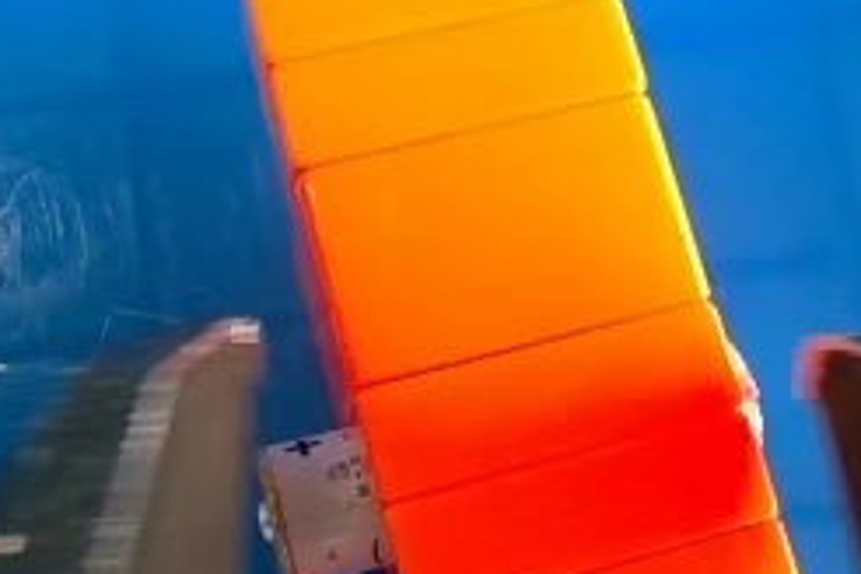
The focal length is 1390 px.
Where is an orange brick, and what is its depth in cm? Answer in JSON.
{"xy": [537, 229], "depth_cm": 11.7}
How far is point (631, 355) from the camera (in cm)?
11.4
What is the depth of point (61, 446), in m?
0.083
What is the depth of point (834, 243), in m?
0.155
